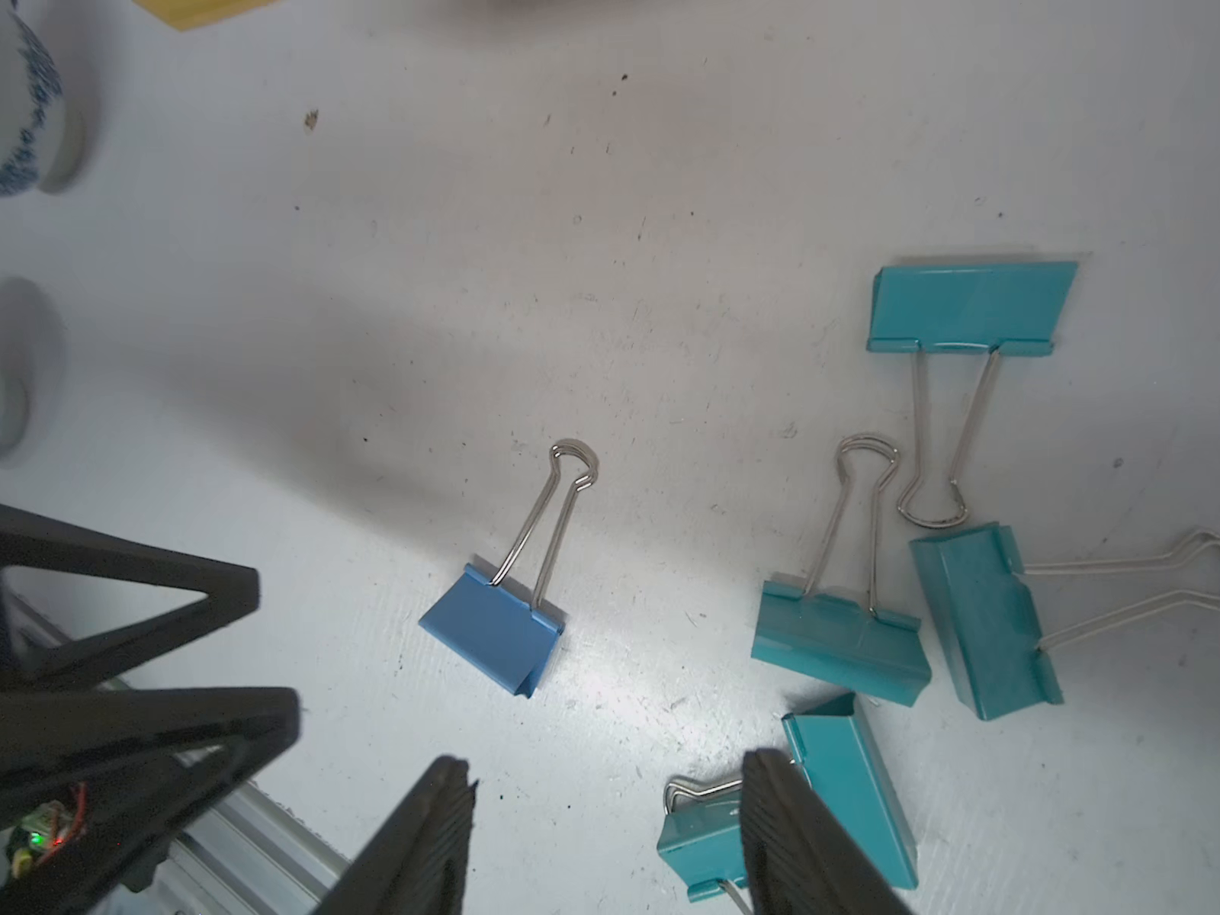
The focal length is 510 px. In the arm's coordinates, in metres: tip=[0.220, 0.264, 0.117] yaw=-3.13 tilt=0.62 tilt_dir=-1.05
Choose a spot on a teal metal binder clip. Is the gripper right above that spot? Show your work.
Teal metal binder clip: pixel (980, 309)
Going straight down, the gripper lands at: (657, 635)
Offset right in the picture ~ 0.099 m
Offset up in the picture ~ 0.101 m
Picture right, in the arm's axes = (cos(yaw), sin(yaw)) = (cos(-3.13), sin(-3.13)) = (-1.000, -0.012)
Picture up, in the arm's axes = (-sin(yaw), cos(yaw)) = (0.012, -1.000)
Move = offset right * picture right + offset up * picture up = 0.099 * (-1.000, -0.012) + 0.101 * (0.012, -1.000) = (-0.098, -0.102) m
Goal = tip + move = (0.220, 0.264) + (-0.098, -0.102) = (0.122, 0.162) m
Length of the move = sqrt((-0.098)**2 + (-0.102)**2) = 0.141 m
Lined up (within 0.02 m)? 0.141 >= 0.02, so no
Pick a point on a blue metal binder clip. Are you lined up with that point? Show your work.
Blue metal binder clip: pixel (970, 563)
Going straight down, the gripper lands at: (657, 635)
Offset right in the picture ~ 0.094 m
Offset up in the picture ~ 0.029 m
Picture right, in the arm's axes = (cos(yaw), sin(yaw)) = (cos(-3.13), sin(-3.13)) = (-1.000, -0.012)
Picture up, in the arm's axes = (-sin(yaw), cos(yaw)) = (0.012, -1.000)
Move = offset right * picture right + offset up * picture up = 0.094 * (-1.000, -0.012) + 0.029 * (0.012, -1.000) = (-0.094, -0.030) m
Goal = tip + move = (0.220, 0.264) + (-0.094, -0.030) = (0.126, 0.234) m
Length of the move = sqrt((-0.094)**2 + (-0.030)**2) = 0.099 m
Lined up (within 0.02 m)? 0.099 >= 0.02, so no
